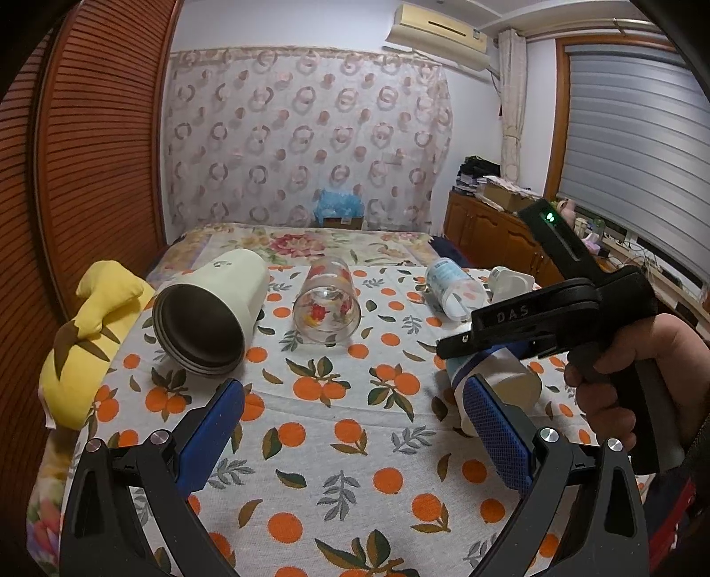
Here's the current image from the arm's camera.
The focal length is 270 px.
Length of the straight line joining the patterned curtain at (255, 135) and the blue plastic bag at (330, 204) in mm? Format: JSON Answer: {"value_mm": 824}
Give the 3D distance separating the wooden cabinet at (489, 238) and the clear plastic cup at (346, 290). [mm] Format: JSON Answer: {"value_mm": 1870}
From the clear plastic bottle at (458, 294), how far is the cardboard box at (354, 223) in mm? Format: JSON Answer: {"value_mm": 1707}
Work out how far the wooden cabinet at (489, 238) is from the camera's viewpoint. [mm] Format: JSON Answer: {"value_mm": 1780}
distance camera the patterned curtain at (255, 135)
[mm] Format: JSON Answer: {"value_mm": 1684}
